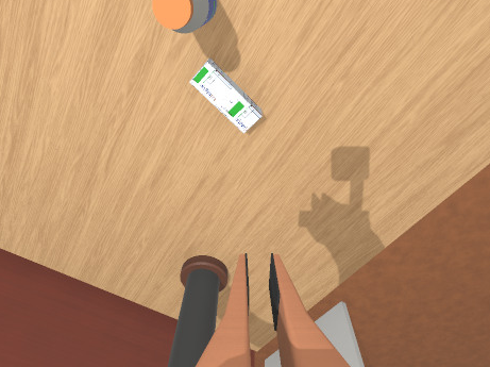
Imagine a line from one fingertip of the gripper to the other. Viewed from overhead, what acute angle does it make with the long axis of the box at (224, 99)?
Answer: 44°
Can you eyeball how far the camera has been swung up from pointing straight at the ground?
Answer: 32°
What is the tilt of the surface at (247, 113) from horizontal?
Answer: 1°
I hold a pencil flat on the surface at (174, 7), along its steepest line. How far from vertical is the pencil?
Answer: 90°
